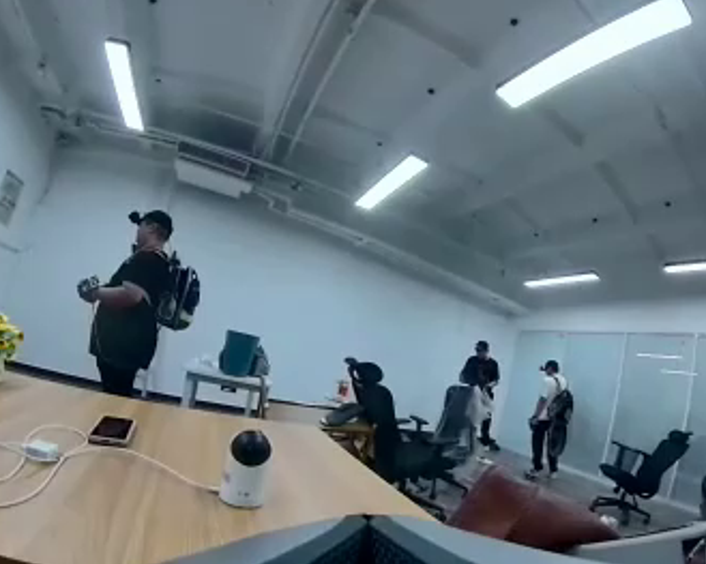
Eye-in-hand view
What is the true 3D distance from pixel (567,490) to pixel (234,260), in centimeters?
531.4 centimeters
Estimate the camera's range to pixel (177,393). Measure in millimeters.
3709 millimeters
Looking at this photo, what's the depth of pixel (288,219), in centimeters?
484.0 centimeters
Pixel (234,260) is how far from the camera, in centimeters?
439.5 centimeters
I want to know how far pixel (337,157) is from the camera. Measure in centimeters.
447.2 centimeters
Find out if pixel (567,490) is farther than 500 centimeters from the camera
No
